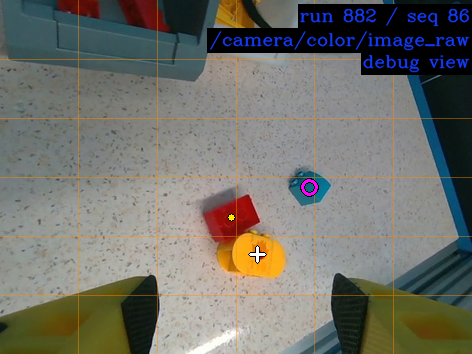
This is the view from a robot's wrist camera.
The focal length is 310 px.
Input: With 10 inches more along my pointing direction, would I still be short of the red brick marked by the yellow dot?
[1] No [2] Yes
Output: [1]
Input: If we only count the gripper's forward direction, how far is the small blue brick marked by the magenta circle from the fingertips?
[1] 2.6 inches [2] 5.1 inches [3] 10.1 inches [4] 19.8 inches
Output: [3]
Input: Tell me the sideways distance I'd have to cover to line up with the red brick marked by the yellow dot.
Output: 0.6 inches to the left
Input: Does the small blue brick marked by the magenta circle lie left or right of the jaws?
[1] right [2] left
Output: [1]
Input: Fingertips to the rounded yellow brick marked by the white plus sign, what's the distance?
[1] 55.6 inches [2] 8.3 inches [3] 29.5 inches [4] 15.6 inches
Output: [2]
